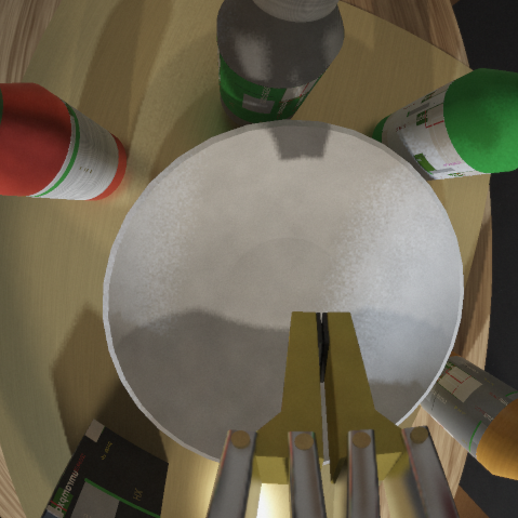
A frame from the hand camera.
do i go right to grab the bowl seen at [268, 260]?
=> No
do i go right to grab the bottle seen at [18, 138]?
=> No
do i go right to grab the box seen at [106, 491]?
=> No
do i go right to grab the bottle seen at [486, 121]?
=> Yes
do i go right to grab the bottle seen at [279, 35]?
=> No
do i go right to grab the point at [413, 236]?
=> Yes
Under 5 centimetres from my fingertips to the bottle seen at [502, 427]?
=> No
